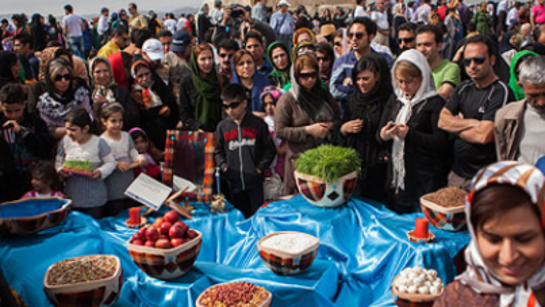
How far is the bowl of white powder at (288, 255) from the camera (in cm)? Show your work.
Edges: (256, 247), (319, 247)
Real span ≈ 36.8 cm
Apparent span = 319 - 256 = 63 px
Focal length ≈ 510 px
Depth = focal length · real span / apparent span = 510 · 36.8 / 63 = 297.9 cm
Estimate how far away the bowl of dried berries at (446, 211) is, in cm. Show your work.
Edges: (419, 202), (465, 202)
Real span ≈ 28.2 cm
Apparent span = 465 - 419 = 46 px
Depth = focal length · real span / apparent span = 510 · 28.2 / 46 = 312.7 cm
